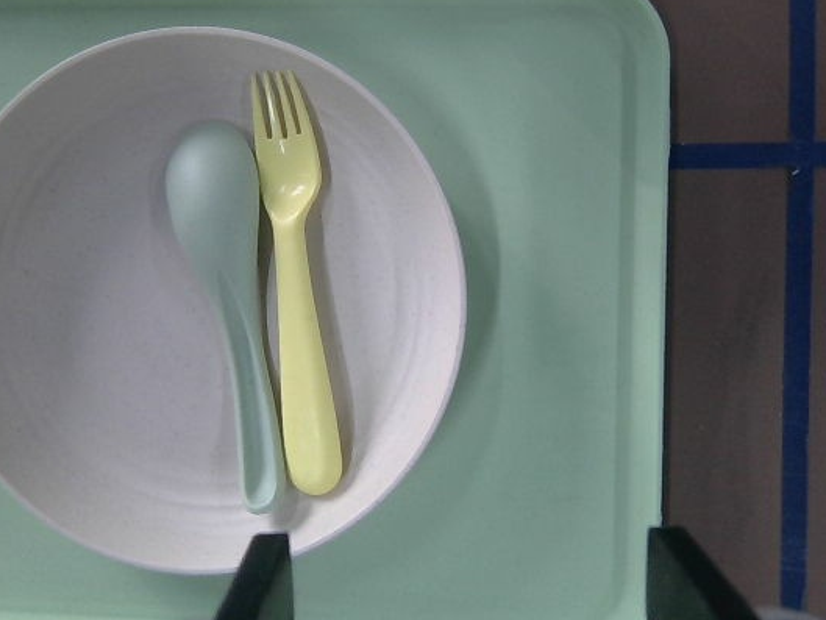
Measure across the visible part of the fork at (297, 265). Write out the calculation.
Actual size: about 16.0 cm
Opposite edges: (279, 72), (319, 493)
Apparent size = sqrt((319 - 279)^2 + (493 - 72)^2) = 423 px
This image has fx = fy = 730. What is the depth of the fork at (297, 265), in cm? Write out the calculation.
Distance = focal length * actual size / apparent size = 730 * 16.0 / 423 = 27.6 cm
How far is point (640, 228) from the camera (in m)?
0.28
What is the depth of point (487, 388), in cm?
28.6
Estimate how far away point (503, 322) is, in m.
0.28
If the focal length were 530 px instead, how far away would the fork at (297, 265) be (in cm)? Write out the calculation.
Distance = focal length * actual size / apparent size = 530 * 16.0 / 423 = 20.0 cm
